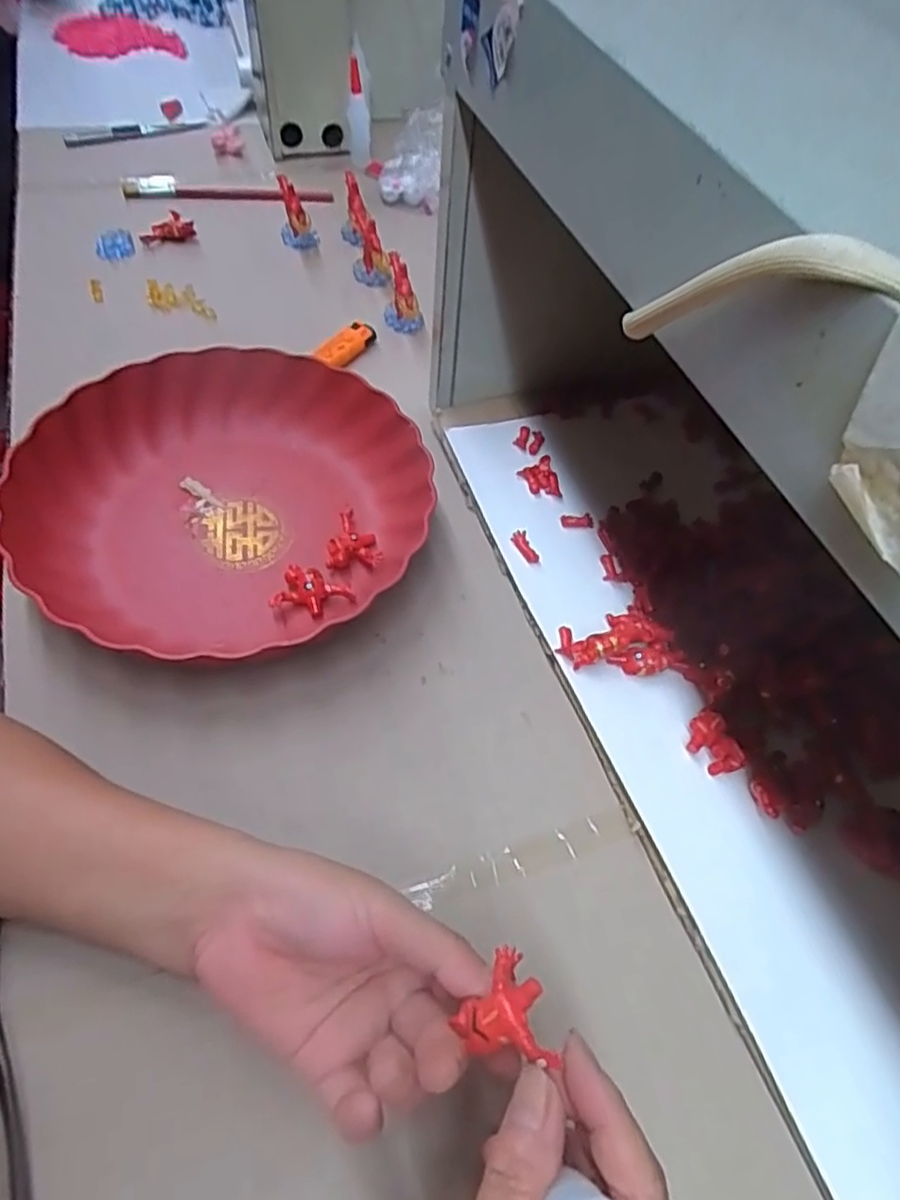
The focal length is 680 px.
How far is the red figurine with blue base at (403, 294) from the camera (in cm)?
59.8
